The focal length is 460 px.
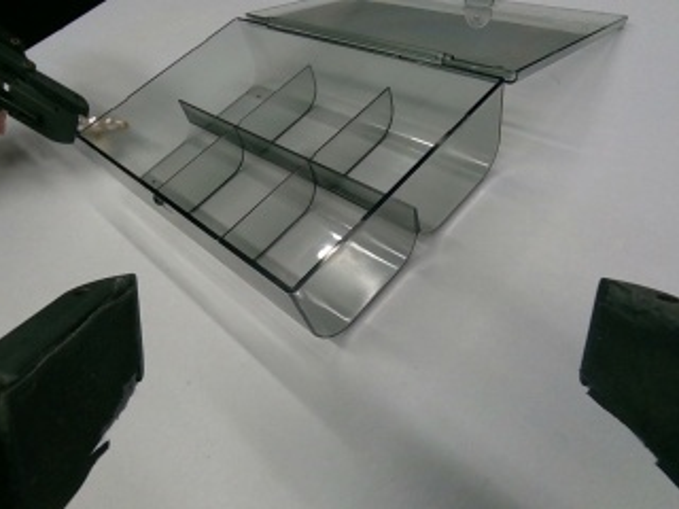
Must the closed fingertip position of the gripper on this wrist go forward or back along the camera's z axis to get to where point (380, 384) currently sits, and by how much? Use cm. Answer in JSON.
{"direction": "forward", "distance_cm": 5.6}

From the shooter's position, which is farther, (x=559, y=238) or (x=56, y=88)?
(x=56, y=88)

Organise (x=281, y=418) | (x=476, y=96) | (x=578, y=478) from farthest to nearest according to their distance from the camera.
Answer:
1. (x=476, y=96)
2. (x=281, y=418)
3. (x=578, y=478)

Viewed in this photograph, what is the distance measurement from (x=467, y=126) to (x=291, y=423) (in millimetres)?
130

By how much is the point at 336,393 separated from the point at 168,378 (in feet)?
0.241

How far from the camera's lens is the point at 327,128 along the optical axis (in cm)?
26.7

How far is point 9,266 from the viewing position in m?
0.262

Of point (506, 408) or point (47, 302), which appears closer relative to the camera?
point (506, 408)

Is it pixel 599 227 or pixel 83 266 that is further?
pixel 83 266

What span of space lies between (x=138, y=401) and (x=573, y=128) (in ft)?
0.758

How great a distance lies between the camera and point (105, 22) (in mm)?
473

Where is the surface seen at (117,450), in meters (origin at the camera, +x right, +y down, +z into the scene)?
(-0.087, 0.077, 0.176)

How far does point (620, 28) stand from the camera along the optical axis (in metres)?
0.260

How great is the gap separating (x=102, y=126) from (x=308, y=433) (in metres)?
0.202

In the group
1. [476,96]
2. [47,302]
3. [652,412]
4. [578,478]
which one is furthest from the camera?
[47,302]

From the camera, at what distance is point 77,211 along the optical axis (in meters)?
0.279

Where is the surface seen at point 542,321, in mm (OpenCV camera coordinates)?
(72, 24, 169)

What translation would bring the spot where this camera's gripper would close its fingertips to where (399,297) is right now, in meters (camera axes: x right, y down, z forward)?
(0.022, 0.011, 0.076)

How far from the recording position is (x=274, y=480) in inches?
6.16

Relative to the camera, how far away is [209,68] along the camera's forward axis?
282mm

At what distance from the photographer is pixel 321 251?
0.695 ft

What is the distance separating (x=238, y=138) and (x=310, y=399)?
5.87 inches

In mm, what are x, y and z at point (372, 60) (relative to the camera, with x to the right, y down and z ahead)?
(16, -95, 226)

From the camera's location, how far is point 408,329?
0.589 ft

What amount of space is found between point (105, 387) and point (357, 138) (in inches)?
7.73

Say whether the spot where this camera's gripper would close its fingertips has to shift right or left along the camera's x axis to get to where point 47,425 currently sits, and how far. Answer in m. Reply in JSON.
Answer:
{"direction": "left", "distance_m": 0.040}

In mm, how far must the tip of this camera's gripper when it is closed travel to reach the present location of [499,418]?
79
